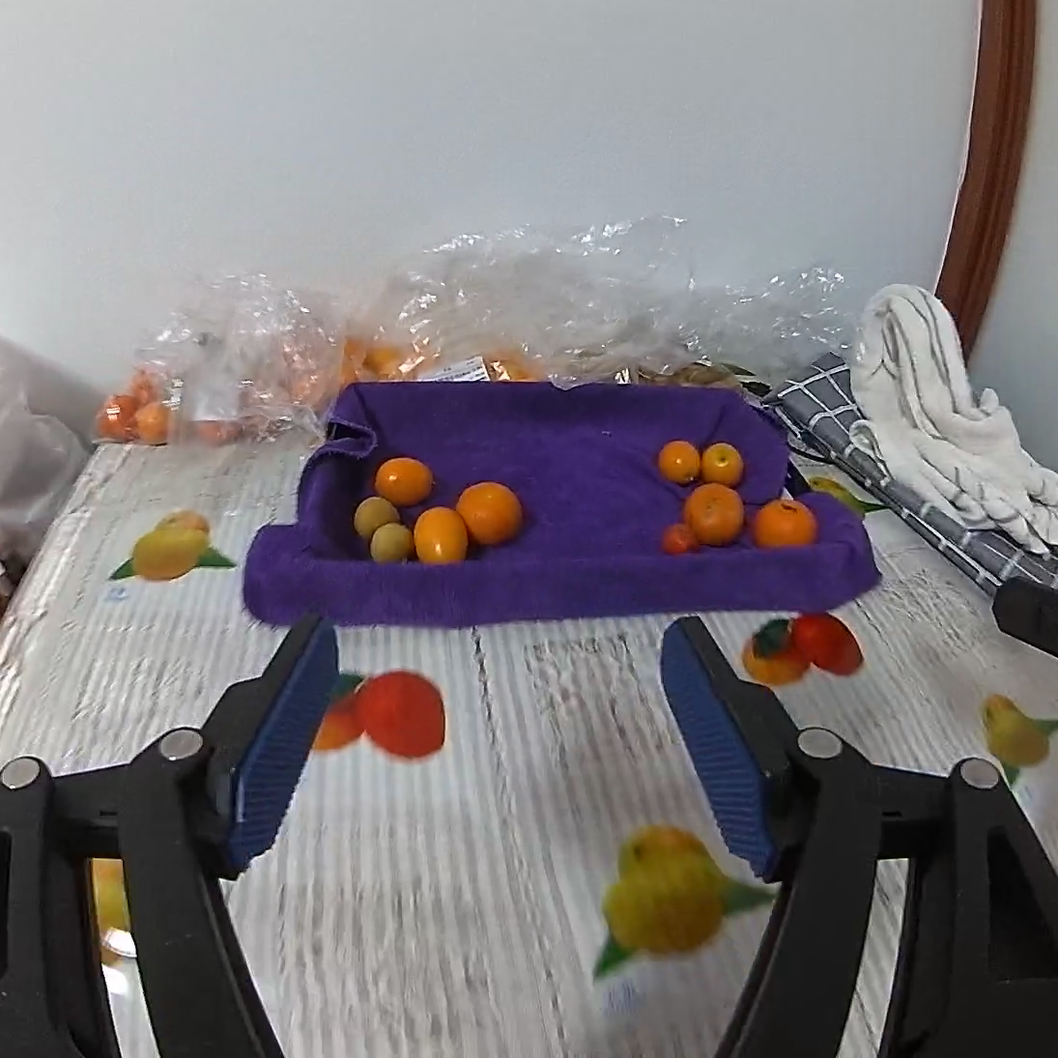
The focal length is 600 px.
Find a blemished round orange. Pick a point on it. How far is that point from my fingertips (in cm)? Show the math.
Where the fingertips would meet: pixel (499, 628), depth ~ 13.1 cm
Blemished round orange: pixel (490, 510), depth ~ 35.1 cm
Ahead = object depth - fingertip depth = 35.1 - 13.1 = 22.0 cm
Right of the fingertips ~ -0.6 cm
Down from the fingertips ~ -1.3 cm
Distance = sqrt(ahead**2 + right**2 + down**2) = sqrt(22.0**2 + (-0.6)**2 + (-1.3)**2) = 22.0 cm
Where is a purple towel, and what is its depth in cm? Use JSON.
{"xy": [576, 453], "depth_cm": 44.6}
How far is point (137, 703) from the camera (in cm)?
25.0
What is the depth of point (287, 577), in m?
0.293
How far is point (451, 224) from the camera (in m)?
0.497
